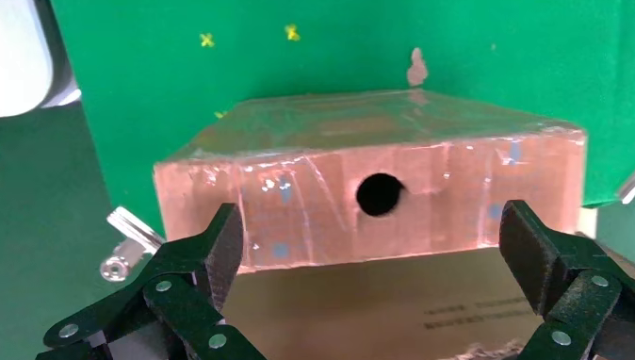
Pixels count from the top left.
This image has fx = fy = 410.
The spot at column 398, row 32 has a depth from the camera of 14.6 inches.
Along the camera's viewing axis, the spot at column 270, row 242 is 6.4 inches out.
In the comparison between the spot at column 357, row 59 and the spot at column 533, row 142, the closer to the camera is the spot at column 533, row 142.
